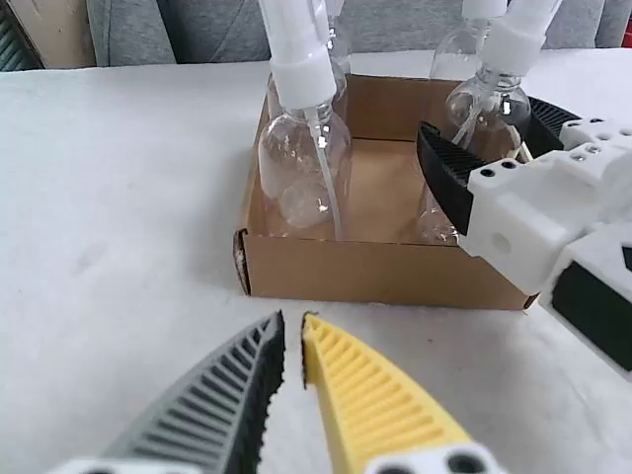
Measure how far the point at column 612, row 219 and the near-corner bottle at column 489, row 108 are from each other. approx. 0.093 m
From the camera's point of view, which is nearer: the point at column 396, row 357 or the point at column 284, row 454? the point at column 284, row 454
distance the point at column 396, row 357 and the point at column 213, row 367 approx. 0.167 m
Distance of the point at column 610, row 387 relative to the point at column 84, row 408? approx. 0.277 m
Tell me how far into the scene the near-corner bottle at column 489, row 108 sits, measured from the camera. approx. 0.228 m
